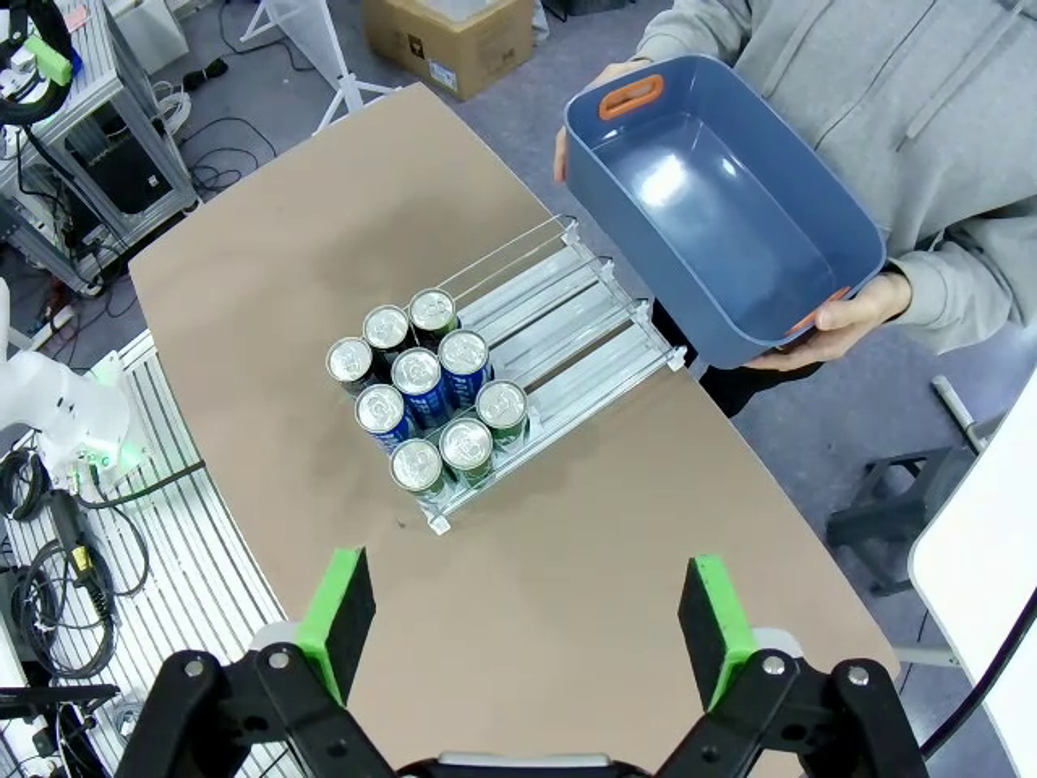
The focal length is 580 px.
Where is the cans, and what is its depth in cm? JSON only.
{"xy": [425, 409], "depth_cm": 60.7}
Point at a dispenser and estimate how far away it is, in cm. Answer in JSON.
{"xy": [567, 315], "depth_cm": 75.6}
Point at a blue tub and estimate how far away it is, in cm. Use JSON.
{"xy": [712, 201], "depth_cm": 54.4}
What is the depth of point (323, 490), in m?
0.696
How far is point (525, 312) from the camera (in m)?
0.758
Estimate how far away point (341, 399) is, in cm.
73.2
